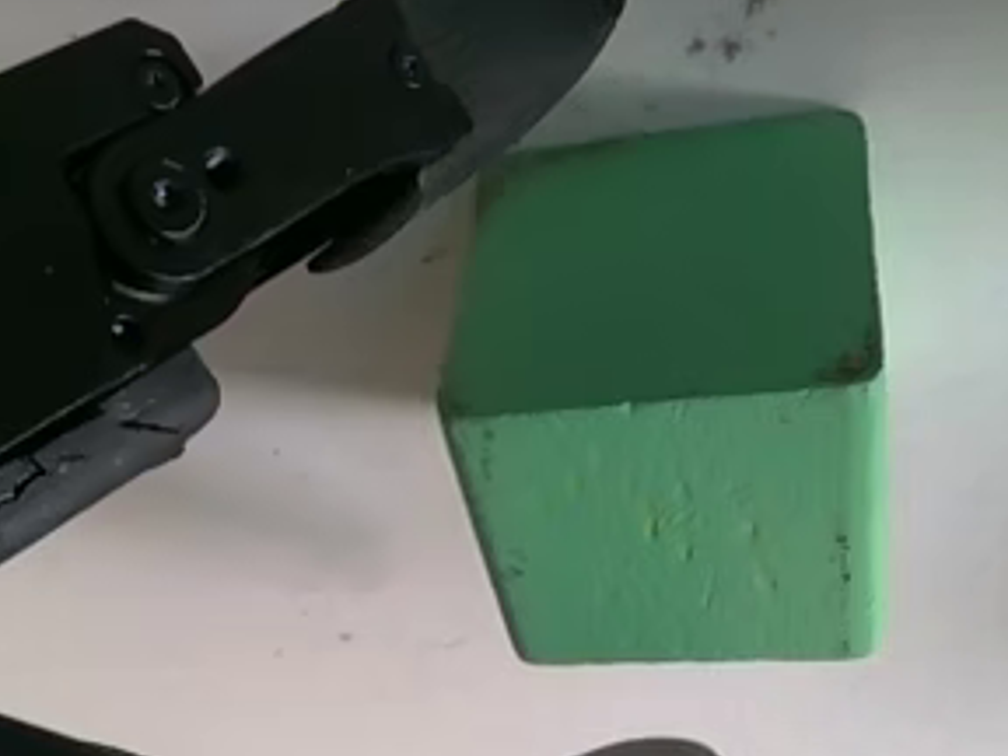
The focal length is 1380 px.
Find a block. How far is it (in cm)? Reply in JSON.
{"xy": [680, 411], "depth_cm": 14.5}
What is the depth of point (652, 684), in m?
0.265
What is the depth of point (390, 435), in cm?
22.5
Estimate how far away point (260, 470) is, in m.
0.238
